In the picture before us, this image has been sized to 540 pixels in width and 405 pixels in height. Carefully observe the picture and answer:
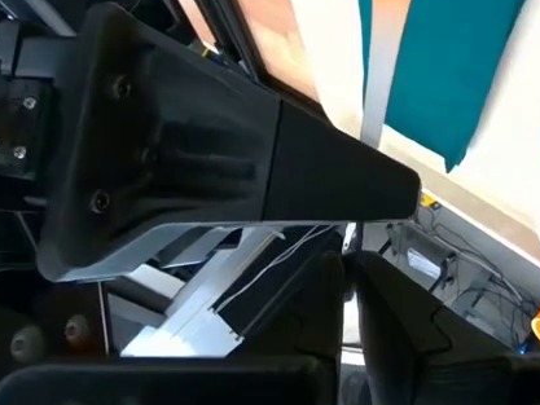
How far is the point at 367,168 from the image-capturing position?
0.10 meters

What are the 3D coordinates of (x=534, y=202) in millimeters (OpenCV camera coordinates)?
(241, 0, 360)

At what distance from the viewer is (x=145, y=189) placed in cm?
10.5

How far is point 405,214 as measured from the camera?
101mm

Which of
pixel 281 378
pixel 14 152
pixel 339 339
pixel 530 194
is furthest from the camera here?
pixel 530 194

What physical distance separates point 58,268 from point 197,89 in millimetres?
50

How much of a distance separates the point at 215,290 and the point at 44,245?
5.10 m

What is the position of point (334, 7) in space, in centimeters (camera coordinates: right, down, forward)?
(5.6, -16.8, 35.4)

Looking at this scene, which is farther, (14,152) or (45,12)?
(45,12)

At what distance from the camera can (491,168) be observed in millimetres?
369

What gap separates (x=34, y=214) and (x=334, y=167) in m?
0.07

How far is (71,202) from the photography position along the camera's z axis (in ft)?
0.29

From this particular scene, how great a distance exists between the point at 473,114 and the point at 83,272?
31.5 cm

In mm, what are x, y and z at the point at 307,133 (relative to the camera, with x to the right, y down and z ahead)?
(9, -16, 100)

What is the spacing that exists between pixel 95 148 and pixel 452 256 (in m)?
3.44

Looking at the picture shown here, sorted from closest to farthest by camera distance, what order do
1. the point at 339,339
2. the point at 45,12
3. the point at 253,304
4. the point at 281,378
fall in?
the point at 281,378, the point at 339,339, the point at 45,12, the point at 253,304

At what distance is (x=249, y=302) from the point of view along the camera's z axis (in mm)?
4987

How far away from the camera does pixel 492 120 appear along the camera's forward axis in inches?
12.55

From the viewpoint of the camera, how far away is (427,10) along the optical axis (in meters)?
0.27

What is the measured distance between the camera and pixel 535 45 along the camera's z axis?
240mm

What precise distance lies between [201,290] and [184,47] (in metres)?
5.14

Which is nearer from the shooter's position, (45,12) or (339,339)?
(339,339)

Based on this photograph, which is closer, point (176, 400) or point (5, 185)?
point (176, 400)
